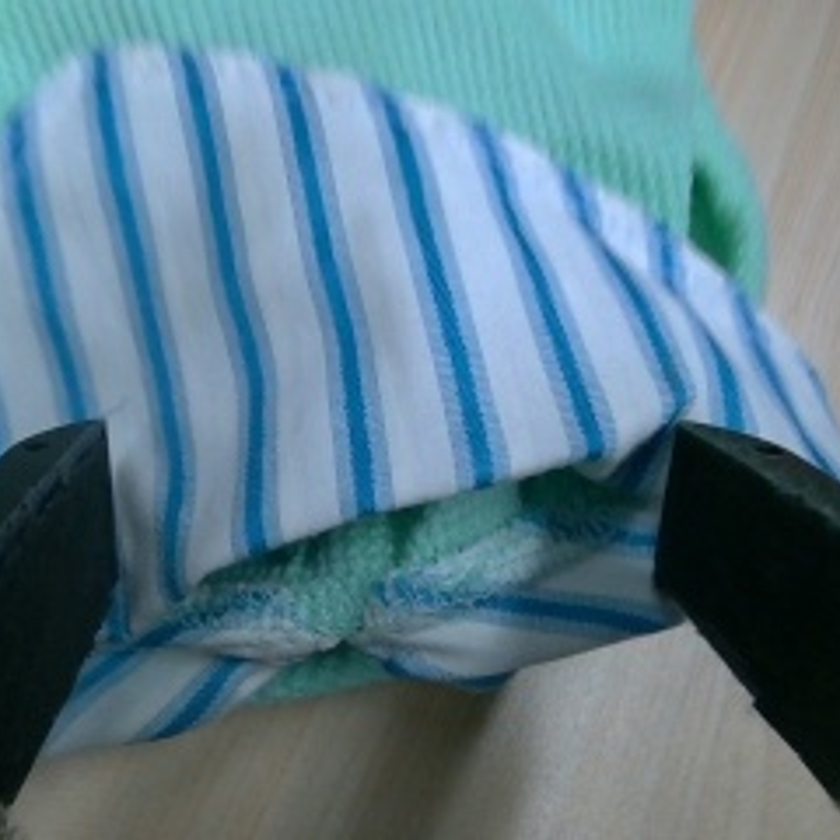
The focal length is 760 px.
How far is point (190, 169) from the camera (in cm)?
9.7
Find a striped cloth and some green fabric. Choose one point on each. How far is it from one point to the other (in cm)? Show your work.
Striped cloth: at (267, 267), depth ≈ 9.4 cm
Green fabric: at (572, 71), depth ≈ 10.7 cm
Offset in the image plane ≈ 5.2 cm
Depth offset = 10.7 − 9.4 = 1.3 cm
Distance = √(offset in the image plane² + depth offset²) = √(5.2² + 1.3²) = 5.4 cm
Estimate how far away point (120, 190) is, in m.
0.098
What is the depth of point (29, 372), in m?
0.096
